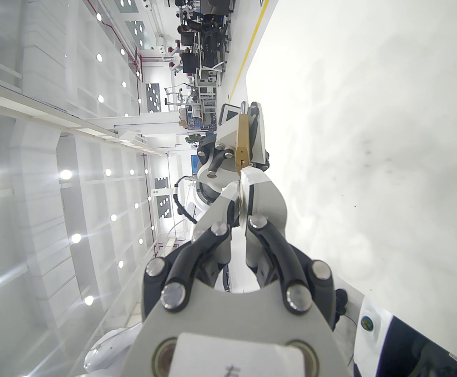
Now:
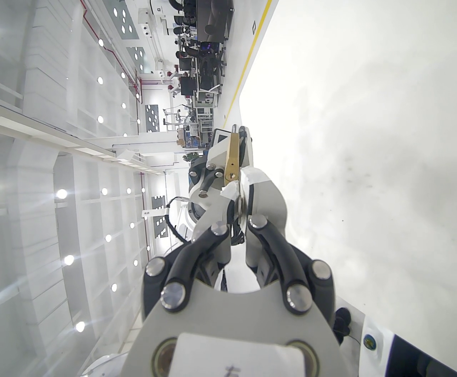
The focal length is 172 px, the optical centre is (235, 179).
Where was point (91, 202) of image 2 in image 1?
[95, 183]
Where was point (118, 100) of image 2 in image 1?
[118, 78]
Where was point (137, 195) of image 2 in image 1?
[140, 176]
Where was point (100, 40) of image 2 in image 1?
[98, 15]
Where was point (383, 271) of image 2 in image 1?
[390, 256]
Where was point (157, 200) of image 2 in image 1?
[160, 182]
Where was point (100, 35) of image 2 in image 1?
[97, 9]
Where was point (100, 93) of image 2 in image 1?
[99, 71]
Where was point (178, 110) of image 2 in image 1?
[180, 89]
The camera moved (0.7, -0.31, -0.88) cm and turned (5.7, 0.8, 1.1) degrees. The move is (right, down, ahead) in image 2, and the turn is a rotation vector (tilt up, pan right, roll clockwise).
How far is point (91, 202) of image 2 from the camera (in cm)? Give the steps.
Match in image 1: (95, 183)
Lens distortion: too large to triangulate
Depth ≈ 376.6 cm
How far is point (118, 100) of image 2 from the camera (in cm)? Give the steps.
Match in image 1: (118, 78)
Lens distortion: too large to triangulate
Depth ≈ 502.9 cm
